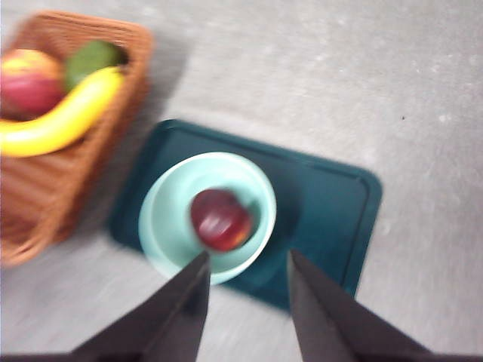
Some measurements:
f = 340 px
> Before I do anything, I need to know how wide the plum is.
About 2.4 inches.
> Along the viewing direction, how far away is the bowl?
About 13.1 inches.
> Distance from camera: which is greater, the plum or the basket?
The basket.
